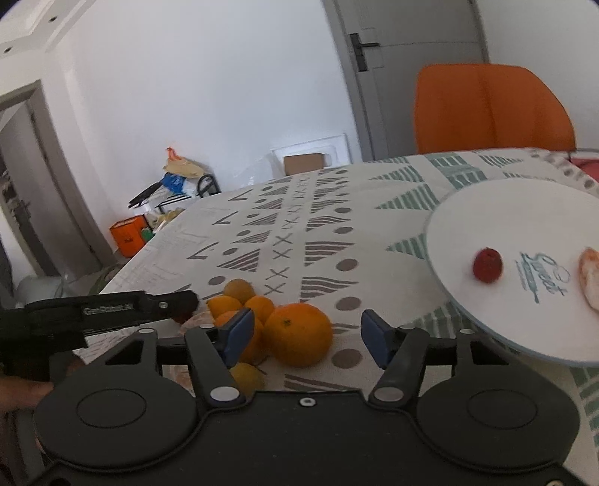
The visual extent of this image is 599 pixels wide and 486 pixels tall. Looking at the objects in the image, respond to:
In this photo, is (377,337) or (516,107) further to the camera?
(516,107)

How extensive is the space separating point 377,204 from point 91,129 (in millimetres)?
2585

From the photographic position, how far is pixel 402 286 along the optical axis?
0.200 meters

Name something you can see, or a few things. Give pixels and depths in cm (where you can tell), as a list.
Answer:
- red berry [486,264]: 16.6 cm
- large orange [299,334]: 15.6 cm
- white plate [449,231]: 19.4 cm
- peeled segment [590,278]

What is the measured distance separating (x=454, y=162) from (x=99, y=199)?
2756 millimetres

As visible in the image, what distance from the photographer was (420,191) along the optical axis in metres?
0.310

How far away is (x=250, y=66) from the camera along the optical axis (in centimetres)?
138.4

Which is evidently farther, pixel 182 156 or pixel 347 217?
pixel 182 156

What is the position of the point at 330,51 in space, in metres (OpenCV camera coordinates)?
(0.128, -1.093, 1.279)

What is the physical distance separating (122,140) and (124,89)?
41.5 centimetres

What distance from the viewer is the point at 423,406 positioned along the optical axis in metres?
0.050

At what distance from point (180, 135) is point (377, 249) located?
1.895m

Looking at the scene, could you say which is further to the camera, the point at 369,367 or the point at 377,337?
the point at 369,367

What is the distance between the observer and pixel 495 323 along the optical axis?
14.0 centimetres

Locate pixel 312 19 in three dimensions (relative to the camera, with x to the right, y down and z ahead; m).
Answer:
(0.026, -1.272, 1.171)

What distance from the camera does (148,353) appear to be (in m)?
0.069

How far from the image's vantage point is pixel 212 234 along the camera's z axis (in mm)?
371

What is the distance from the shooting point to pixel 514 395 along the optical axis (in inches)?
1.81
